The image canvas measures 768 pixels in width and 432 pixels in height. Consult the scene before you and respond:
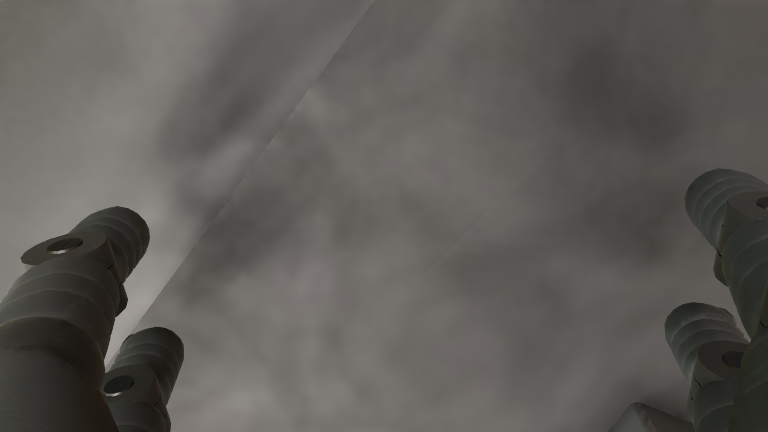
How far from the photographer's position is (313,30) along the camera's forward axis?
139 millimetres

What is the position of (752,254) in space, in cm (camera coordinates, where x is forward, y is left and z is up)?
(8.6, -6.2, -0.6)

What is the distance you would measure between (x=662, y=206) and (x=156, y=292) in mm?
160

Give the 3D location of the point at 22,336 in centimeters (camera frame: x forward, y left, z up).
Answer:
(7.5, 5.3, -1.8)

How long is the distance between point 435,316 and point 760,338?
10.2cm

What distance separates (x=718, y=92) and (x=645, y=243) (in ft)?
0.15

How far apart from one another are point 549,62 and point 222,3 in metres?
0.09

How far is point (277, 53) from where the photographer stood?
0.14 meters

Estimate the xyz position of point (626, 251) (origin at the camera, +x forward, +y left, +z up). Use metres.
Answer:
(0.154, -0.072, -0.011)

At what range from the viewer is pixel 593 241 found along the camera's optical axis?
153 millimetres

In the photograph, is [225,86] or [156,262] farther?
[156,262]

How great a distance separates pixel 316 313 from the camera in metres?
0.16

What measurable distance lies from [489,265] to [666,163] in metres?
0.06

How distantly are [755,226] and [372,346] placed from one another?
0.11 m

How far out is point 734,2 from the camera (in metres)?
0.13

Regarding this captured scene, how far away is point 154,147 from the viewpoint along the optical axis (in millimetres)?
153

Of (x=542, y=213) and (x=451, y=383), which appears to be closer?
(x=542, y=213)

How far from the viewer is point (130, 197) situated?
159 millimetres

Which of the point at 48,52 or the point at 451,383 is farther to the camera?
the point at 451,383

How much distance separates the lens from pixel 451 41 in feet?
0.43

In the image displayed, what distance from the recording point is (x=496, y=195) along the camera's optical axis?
0.15 m
